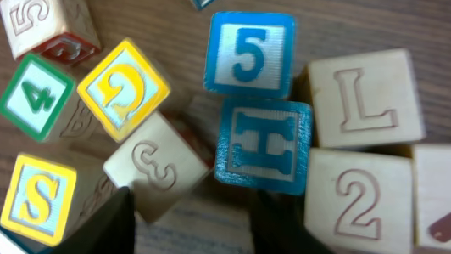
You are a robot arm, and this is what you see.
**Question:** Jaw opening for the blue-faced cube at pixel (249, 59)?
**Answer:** 2.8 cm

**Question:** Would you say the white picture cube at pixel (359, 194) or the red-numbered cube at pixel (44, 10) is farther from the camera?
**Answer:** It's the red-numbered cube.

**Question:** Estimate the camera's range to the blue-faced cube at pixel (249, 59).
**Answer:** I'd say 9.1 cm.

